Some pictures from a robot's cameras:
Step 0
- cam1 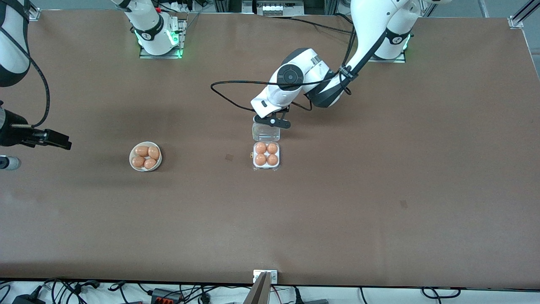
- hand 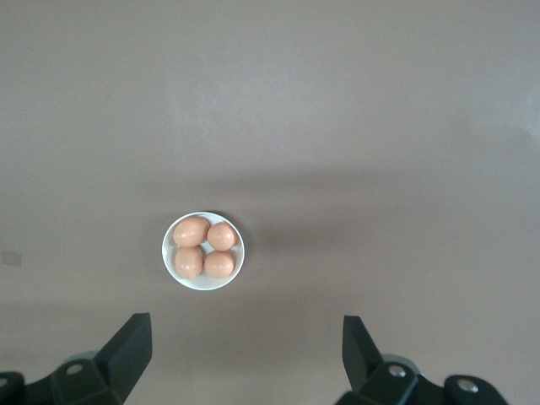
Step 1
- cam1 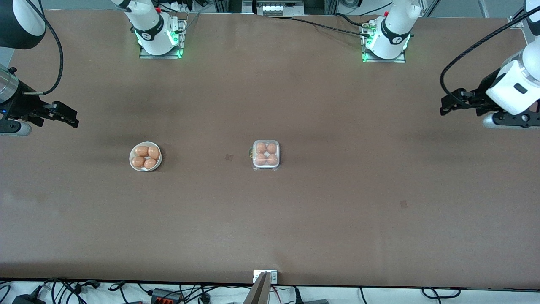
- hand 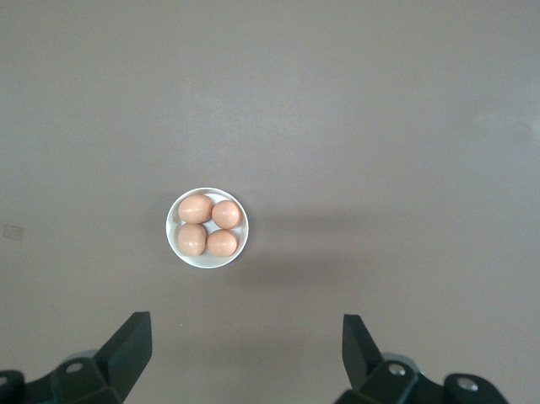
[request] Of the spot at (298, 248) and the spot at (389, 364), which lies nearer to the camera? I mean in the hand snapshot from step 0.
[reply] spot at (389, 364)
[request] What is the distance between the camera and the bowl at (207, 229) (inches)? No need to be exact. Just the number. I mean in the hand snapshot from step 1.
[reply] 20
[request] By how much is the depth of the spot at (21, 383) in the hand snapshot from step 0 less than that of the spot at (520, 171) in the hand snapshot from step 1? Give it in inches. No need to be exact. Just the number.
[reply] 16
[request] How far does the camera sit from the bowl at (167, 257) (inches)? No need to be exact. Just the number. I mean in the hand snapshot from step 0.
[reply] 19
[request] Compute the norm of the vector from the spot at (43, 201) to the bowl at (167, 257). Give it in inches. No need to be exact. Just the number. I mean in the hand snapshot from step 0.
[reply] 8
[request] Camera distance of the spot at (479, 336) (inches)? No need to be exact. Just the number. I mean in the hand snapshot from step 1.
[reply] 22
